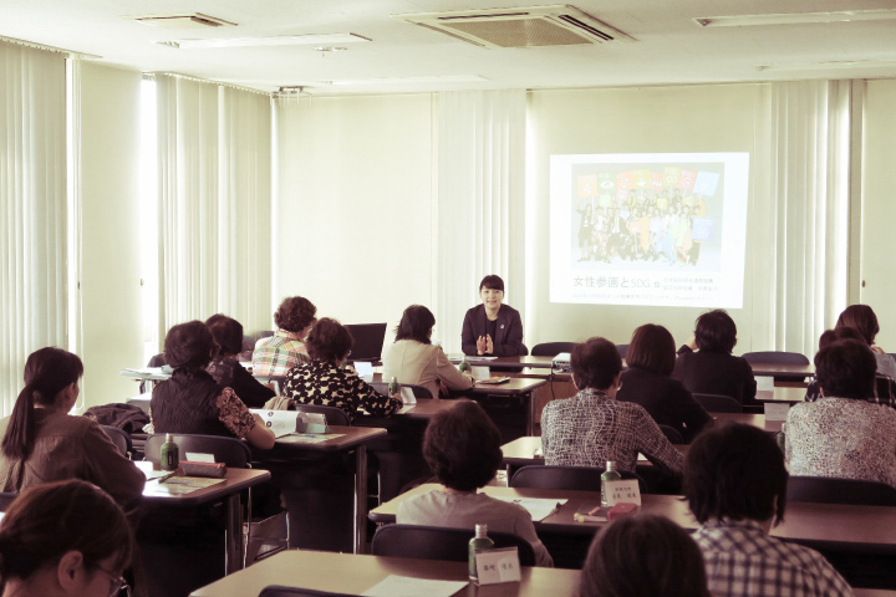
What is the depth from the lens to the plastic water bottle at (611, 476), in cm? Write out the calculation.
Opposite edges: (616, 464), (600, 502)
Real size across the line of sight ≈ 14.3 cm
Size in pixels = sqrt((616 - 600)^2 + (502 - 464)^2) = 41 px
Focal length ≈ 1050 px
Distance = focal length * real size / size in pixels = 1050 * 14.3 / 41 = 366.2 cm
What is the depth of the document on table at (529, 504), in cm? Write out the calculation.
Opposite edges: (494, 497), (567, 500)
Real size across the line of sight ≈ 25.8 cm
Size in pixels = sqrt((567 - 494)^2 + (500 - 497)^2) = 73 px
Distance = focal length * real size / size in pixels = 1050 * 25.8 / 73 = 371.1 cm
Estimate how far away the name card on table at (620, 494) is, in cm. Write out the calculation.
Opposite edges: (603, 497), (641, 497)
Real size across the line of sight ≈ 13.1 cm
Size in pixels = 641 - 603 = 38 px
Distance = focal length * real size / size in pixels = 1050 * 13.1 / 38 = 362.0 cm
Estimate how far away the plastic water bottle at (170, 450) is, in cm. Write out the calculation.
Opposite edges: (169, 433), (169, 471)
Real size across the line of sight ≈ 15.7 cm
Size in pixels = 471 - 433 = 38 px
Distance = focal length * real size / size in pixels = 1050 * 15.7 / 38 = 433.8 cm
